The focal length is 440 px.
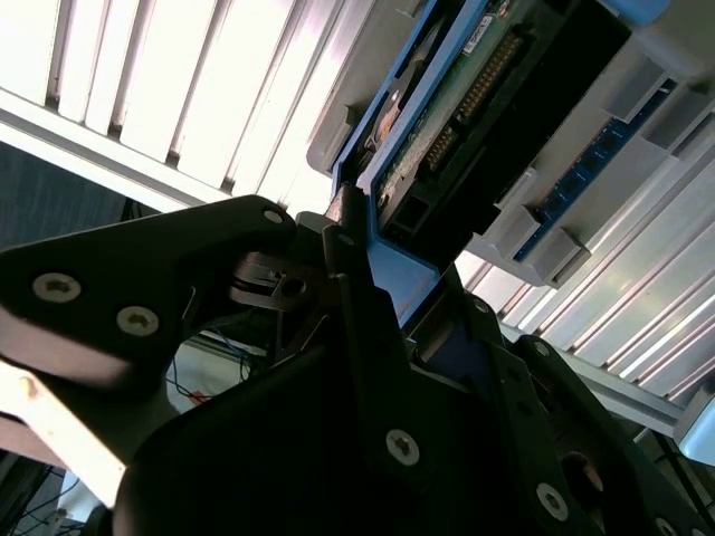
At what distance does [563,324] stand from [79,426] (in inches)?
14.73

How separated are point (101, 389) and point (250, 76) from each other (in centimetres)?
24.8

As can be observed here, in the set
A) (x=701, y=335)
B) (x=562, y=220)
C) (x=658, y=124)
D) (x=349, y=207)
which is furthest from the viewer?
(x=701, y=335)

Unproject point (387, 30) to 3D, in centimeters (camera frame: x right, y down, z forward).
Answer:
(1.8, -13.5, 25.2)

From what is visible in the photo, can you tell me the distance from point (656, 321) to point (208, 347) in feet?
3.831

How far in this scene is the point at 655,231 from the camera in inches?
12.69

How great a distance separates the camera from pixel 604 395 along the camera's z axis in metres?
0.413

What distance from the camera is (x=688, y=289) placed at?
1.147ft

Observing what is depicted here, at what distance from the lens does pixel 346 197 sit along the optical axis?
0.493ft

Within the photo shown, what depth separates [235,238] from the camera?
9.7 centimetres

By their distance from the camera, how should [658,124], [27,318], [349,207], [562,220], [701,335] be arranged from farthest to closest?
[701,335] > [562,220] > [658,124] > [349,207] > [27,318]

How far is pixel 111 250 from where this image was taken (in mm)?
79

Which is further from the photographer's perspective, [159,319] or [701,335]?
[701,335]

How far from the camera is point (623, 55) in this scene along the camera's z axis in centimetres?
25.3

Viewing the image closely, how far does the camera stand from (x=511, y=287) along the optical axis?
0.351 meters

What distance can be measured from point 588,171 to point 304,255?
233 millimetres

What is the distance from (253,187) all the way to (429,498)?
274 millimetres

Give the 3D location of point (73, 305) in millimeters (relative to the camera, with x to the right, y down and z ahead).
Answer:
(-42, 6, 66)

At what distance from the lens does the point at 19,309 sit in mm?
62

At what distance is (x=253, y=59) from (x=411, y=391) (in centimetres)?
25.0

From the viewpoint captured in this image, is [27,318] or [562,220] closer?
[27,318]

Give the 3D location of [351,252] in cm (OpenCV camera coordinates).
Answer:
(-0.1, -0.3, 11.1)

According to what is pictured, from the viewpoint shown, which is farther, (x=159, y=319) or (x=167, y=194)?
(x=167, y=194)
